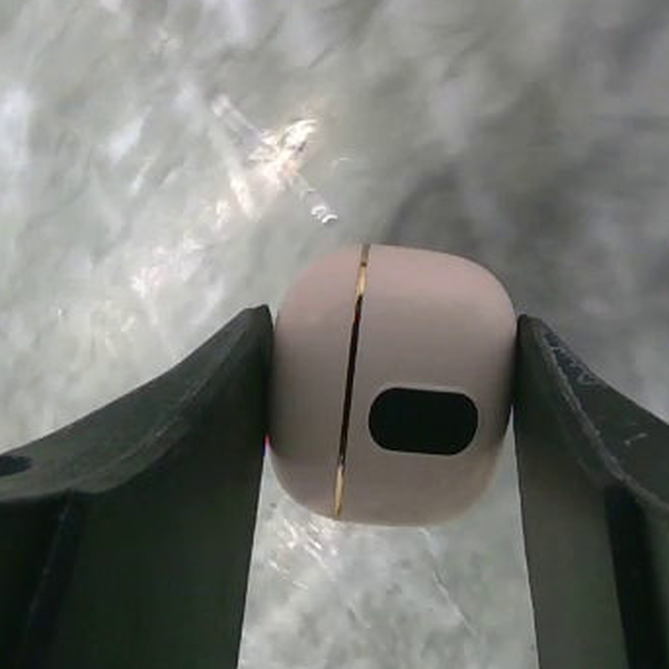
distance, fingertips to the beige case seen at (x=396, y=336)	0.018 m.
